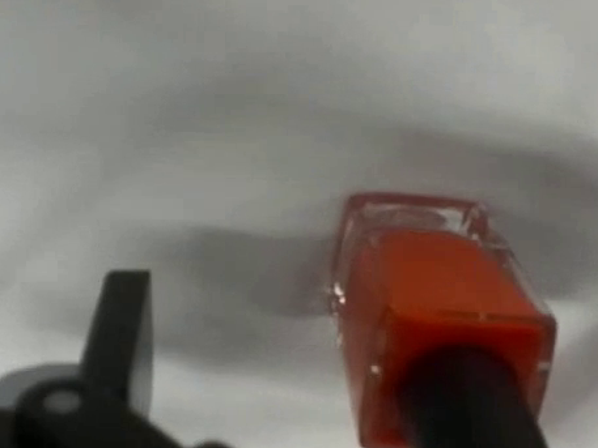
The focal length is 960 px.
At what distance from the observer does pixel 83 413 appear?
0.370 ft

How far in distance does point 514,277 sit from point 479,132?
0.096 ft

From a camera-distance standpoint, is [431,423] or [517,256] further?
[517,256]

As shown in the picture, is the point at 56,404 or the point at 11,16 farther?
the point at 11,16

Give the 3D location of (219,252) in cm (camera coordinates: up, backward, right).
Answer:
(-0.5, -17.9, -1.5)

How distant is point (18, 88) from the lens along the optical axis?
0.162 metres

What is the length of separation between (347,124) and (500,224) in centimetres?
3.5

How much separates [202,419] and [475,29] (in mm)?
93

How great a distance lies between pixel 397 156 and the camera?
173 mm

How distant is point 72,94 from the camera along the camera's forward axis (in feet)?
0.536

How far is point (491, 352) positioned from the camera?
0.144m

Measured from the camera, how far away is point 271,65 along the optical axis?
164 millimetres

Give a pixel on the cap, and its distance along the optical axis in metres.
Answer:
(483, 431), 0.131 metres

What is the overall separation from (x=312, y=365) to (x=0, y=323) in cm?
6.1

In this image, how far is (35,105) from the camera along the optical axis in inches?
6.43

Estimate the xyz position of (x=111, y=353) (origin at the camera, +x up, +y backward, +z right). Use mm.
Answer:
(-17, -129, -25)

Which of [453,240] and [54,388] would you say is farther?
[453,240]

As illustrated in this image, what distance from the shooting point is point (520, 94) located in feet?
0.559
